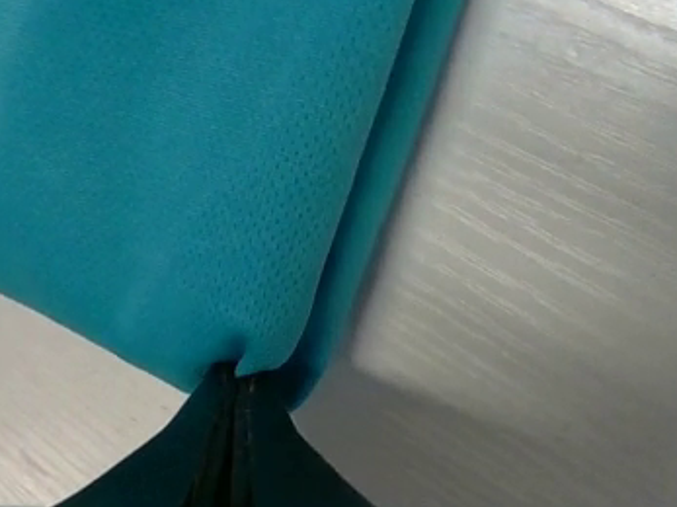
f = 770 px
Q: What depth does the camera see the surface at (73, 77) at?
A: About 0.163 m.
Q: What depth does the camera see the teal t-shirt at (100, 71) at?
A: About 0.160 m.
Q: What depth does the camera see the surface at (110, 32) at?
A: About 0.158 m.
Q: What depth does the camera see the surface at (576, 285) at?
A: About 0.131 m.
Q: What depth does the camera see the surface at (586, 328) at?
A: About 0.131 m.
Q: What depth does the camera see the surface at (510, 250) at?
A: About 0.135 m.
